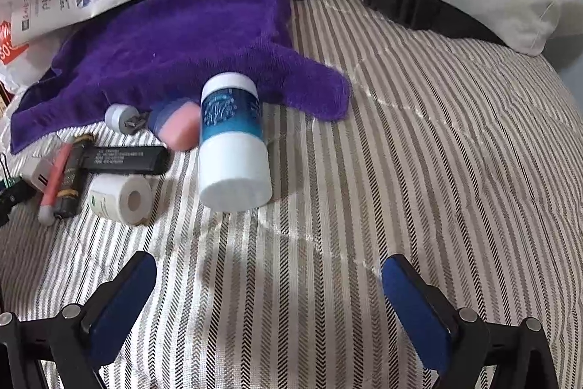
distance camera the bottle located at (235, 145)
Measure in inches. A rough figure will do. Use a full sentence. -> The camera sees the bottle located at (235, 145) at a depth of 5 in.
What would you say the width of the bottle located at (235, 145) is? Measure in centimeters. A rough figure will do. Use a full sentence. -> The width across the bottle located at (235, 145) works out to 3 cm.
